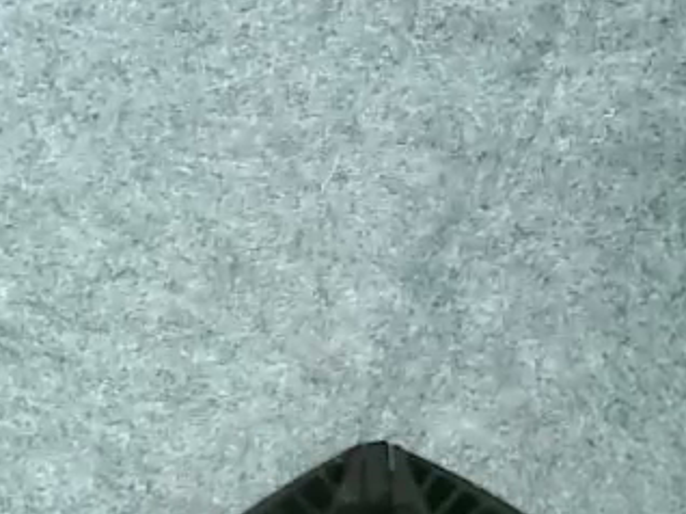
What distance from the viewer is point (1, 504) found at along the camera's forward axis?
0.892 feet

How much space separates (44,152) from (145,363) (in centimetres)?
5.9

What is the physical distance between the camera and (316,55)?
240 millimetres

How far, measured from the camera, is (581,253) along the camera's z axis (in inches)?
8.94

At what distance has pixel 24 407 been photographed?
0.876 ft

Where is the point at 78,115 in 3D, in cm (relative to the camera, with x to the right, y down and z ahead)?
(-6.6, -3.5, 25.6)

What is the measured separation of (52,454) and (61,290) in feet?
0.145

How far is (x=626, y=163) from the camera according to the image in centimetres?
22.3

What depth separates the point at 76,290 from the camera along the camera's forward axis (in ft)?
0.854

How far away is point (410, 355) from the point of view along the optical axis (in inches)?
9.42

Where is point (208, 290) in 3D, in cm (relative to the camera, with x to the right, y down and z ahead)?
(-3.4, 0.9, 25.1)

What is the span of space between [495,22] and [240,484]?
13.2cm

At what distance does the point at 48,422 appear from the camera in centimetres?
26.6

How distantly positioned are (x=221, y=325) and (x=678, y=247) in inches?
4.52

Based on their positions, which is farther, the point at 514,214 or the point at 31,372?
the point at 31,372

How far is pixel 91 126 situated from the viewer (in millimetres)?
256

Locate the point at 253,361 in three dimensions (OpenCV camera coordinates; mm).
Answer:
(-23, 27, 250)

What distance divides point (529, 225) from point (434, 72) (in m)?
0.043

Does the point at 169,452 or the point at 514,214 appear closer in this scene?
the point at 514,214

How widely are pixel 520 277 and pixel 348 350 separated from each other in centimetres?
4.7
